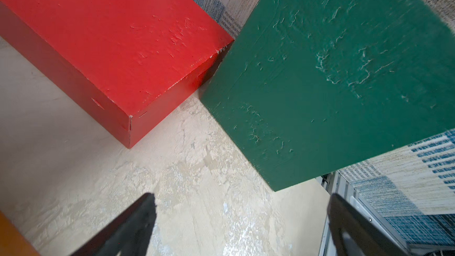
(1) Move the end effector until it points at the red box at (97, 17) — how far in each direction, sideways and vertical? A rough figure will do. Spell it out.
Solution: one hundred ninety-five millimetres left, seventy-seven millimetres up
